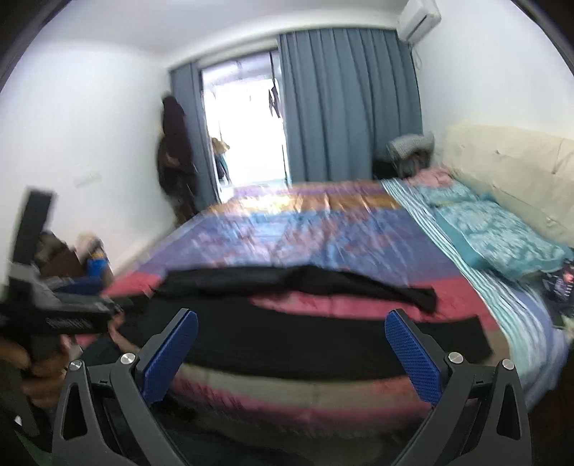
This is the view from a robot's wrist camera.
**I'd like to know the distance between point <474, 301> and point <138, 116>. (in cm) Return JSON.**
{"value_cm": 328.7}

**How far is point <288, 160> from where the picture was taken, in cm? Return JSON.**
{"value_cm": 264.3}

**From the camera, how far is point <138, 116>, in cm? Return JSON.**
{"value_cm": 188.8}

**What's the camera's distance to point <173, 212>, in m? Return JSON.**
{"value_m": 2.832}

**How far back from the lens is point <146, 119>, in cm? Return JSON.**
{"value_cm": 203.5}

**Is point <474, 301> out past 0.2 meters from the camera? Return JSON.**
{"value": true}

